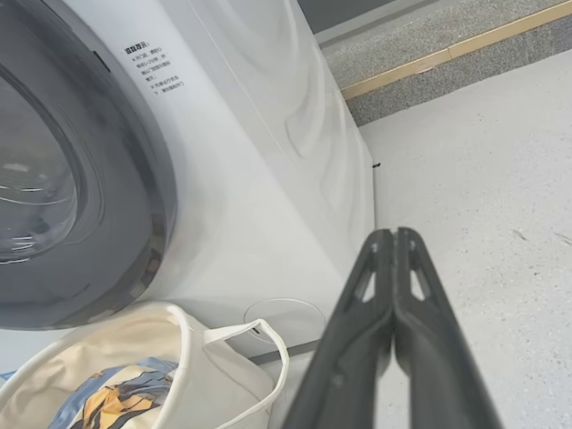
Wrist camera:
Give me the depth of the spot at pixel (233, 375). approx. 23.9 inches
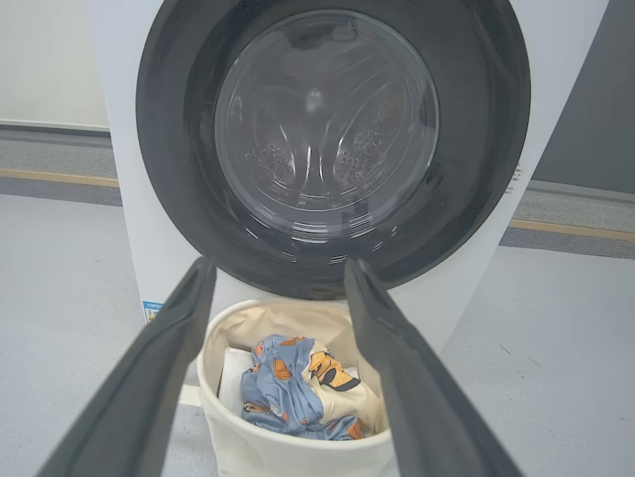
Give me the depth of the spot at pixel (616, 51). approx. 47.8 inches
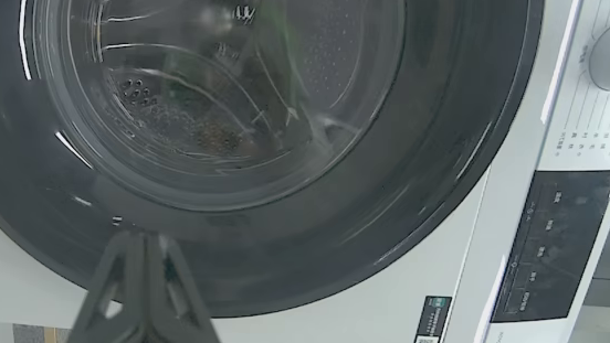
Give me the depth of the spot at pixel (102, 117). approx. 18.6 inches
